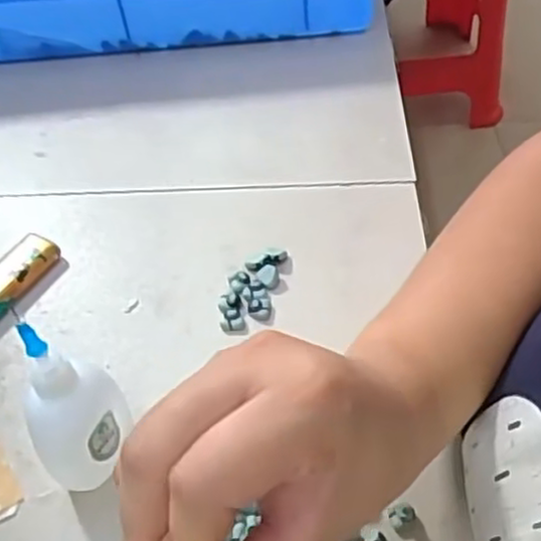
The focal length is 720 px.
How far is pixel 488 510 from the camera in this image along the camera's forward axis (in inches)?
9.79

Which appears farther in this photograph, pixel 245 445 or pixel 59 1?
pixel 59 1

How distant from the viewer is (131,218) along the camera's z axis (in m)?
0.43

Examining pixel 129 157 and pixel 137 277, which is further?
pixel 129 157

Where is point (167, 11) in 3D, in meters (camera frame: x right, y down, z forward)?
(-0.065, -0.170, 0.511)

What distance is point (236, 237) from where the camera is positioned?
0.42m

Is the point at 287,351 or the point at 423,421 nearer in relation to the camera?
the point at 287,351

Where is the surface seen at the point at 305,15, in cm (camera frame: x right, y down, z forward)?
(2.7, -17.7, 52.6)

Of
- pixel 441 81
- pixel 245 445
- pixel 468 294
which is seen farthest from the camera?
pixel 441 81

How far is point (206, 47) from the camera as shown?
1.781 feet

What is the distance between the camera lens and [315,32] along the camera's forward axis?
54.3 centimetres

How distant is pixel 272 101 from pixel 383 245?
15.3 centimetres

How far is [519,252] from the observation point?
0.29 metres

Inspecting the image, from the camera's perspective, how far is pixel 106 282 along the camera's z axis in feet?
1.33

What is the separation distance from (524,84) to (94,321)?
1691 millimetres

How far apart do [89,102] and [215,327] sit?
0.21 m

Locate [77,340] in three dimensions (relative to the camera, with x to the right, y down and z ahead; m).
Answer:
(-0.098, 0.038, 0.383)

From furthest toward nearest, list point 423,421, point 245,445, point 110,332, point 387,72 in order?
1. point 387,72
2. point 110,332
3. point 423,421
4. point 245,445

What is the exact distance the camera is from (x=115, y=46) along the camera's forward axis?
0.54 metres

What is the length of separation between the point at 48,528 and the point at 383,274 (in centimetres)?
21.1

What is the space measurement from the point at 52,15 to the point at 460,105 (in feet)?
4.18

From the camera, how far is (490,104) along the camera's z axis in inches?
64.85

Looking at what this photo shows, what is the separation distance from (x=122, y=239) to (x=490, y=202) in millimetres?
211
